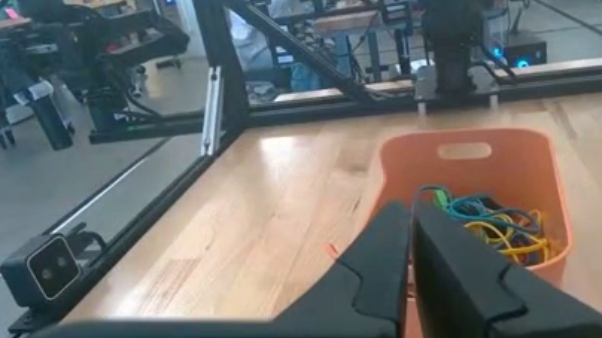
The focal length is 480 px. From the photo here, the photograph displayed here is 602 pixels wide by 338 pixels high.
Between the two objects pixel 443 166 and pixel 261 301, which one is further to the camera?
pixel 443 166

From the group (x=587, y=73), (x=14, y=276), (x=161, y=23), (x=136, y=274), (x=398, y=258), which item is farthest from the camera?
(x=161, y=23)

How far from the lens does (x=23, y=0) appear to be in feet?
2.43

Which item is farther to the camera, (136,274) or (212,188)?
(212,188)

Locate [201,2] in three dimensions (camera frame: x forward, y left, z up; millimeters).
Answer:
(727, 143, 246)

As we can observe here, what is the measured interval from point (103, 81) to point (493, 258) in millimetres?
839

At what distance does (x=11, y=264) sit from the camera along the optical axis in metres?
0.42

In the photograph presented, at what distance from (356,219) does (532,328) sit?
0.43m

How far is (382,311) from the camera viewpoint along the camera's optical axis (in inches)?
2.44

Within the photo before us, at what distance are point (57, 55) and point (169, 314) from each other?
488 mm

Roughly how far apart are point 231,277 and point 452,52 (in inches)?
18.32

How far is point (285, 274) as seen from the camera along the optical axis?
418mm

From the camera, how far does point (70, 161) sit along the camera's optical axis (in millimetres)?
3763

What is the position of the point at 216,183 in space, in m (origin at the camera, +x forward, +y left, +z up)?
(0.638, 0.105, -0.018)

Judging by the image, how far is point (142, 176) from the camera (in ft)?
10.56

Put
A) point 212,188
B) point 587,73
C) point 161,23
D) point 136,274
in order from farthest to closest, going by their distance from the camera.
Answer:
point 161,23
point 587,73
point 212,188
point 136,274

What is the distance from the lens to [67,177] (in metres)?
3.45

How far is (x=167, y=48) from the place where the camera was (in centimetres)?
96.1

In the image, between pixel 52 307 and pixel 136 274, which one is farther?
pixel 136 274

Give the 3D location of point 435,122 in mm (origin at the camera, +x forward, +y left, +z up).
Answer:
(688, -198, 68)

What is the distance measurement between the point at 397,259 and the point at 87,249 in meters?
0.52

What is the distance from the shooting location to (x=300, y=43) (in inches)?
29.65

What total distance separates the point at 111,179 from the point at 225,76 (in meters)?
2.67
